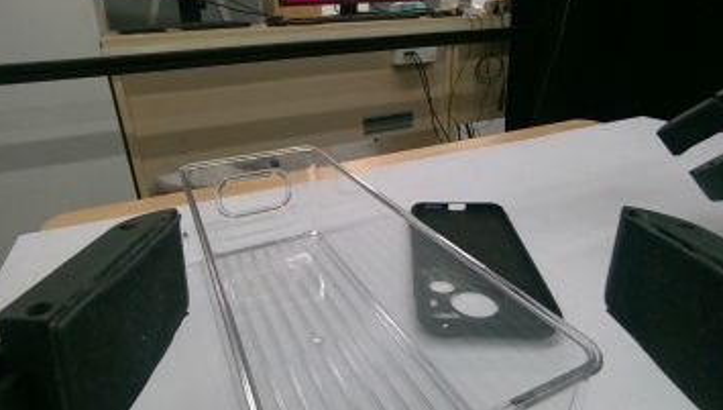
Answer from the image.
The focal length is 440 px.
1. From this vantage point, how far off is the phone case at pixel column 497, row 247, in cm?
The camera is 33.2cm from the phone case at pixel column 497, row 247.
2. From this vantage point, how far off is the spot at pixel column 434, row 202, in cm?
The camera is 39.2cm from the spot at pixel column 434, row 202.
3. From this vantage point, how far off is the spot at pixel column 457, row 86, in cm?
The camera is 173.3cm from the spot at pixel column 457, row 86.
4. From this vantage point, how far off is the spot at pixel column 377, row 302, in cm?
The camera is 27.7cm from the spot at pixel column 377, row 302.
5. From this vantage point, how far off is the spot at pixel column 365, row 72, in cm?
The camera is 156.0cm from the spot at pixel column 365, row 72.
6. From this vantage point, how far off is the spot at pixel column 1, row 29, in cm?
The camera is 105.5cm from the spot at pixel column 1, row 29.
